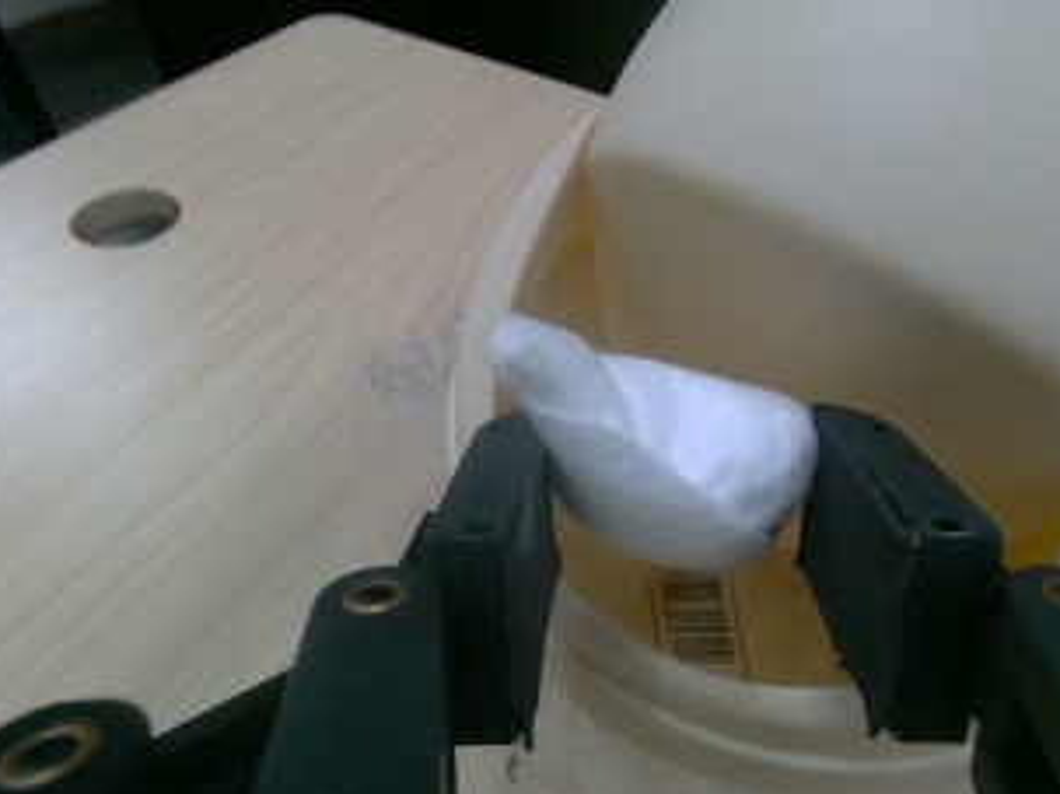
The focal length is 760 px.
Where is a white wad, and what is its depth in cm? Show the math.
Pixel: (662, 442)
Edge pixels: (530, 422), (797, 503)
Apparent span = sqrt((797 - 530)**2 + (503 - 422)**2) = 279 px
True span ~ 3.5 cm
Depth = focal length * true span / apparent span = 760 * 3.5 / 279 = 9.5 cm
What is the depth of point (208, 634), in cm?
24.5
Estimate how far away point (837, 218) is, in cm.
10.9
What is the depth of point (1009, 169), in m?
0.106
